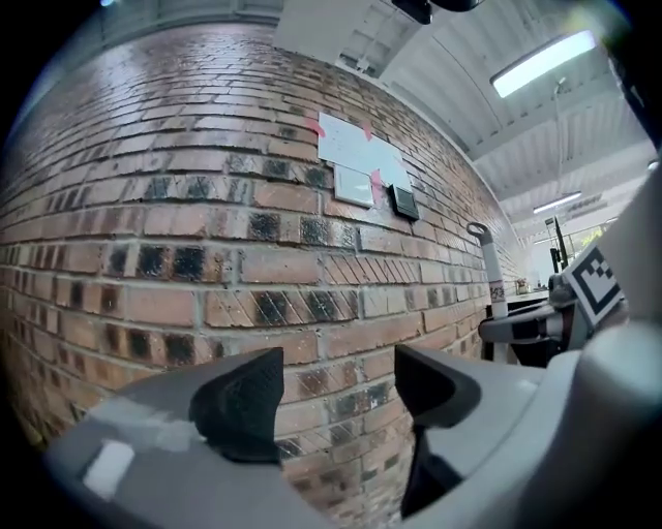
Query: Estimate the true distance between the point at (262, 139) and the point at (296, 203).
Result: Approximately 16.7 cm.
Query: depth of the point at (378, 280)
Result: It's about 29.2 cm away.
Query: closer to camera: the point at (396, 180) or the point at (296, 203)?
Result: The point at (296, 203) is closer to the camera.
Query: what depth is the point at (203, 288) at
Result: It's about 17.1 cm away.
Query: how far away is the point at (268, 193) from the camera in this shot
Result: Depth: 23.3 cm.
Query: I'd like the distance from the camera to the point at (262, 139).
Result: Approximately 24.3 cm.
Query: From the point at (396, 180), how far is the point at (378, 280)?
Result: roughly 30.5 cm
